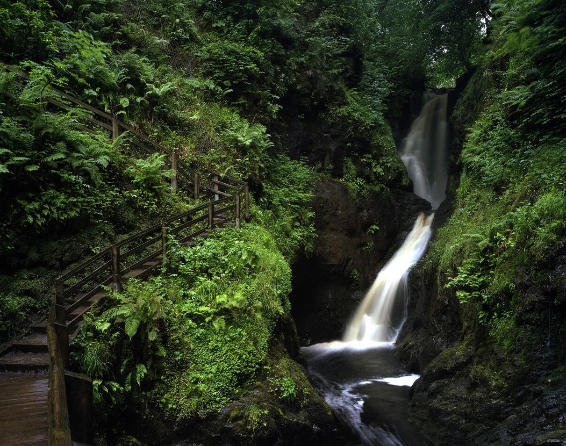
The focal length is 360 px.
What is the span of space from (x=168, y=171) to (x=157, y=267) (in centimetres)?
278

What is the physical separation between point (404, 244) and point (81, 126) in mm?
12896

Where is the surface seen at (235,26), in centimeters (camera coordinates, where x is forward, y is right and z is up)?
(1378, -191, 782)

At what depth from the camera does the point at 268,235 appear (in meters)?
10.4

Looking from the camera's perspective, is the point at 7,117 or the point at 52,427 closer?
the point at 52,427

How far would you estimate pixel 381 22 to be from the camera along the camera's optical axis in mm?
23326

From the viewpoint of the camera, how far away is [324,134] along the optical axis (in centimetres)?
1607

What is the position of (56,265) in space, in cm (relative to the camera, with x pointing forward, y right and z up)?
(673, -433, -80)

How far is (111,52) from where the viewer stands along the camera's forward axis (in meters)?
10.5

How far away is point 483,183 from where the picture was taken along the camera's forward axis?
35.9ft

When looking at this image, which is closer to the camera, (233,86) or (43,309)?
(43,309)

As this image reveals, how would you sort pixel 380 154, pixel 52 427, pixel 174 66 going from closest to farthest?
pixel 52 427
pixel 174 66
pixel 380 154

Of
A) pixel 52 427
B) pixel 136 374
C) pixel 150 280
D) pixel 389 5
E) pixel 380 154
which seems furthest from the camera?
pixel 389 5

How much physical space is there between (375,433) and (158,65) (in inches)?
495

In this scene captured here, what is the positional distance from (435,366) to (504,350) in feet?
6.16

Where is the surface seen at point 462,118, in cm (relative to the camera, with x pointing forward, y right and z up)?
(1604, 792, 469)

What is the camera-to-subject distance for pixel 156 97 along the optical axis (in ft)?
35.5

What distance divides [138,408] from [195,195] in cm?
561

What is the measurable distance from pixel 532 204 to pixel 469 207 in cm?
324

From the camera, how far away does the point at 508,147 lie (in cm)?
1036

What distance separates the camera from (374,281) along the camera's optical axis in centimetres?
1488

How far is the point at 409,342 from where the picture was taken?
11353 mm

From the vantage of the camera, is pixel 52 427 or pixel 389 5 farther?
pixel 389 5
